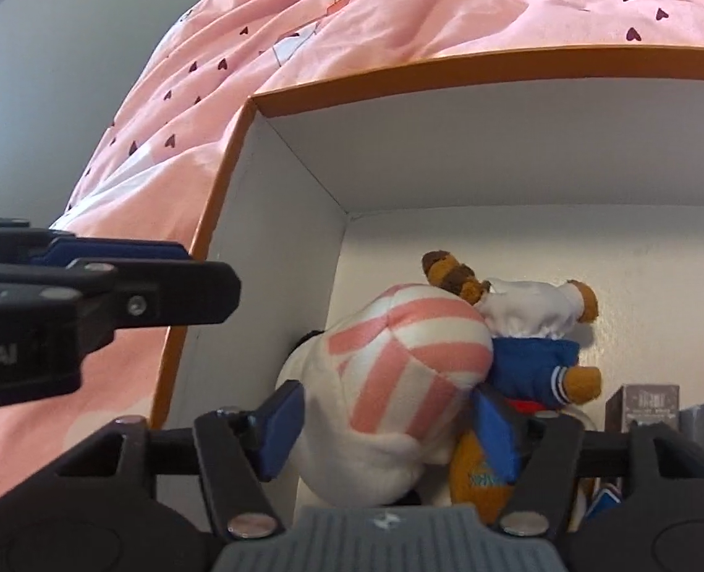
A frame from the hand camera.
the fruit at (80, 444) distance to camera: fruit not visible
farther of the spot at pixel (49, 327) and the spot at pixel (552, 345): the spot at pixel (552, 345)
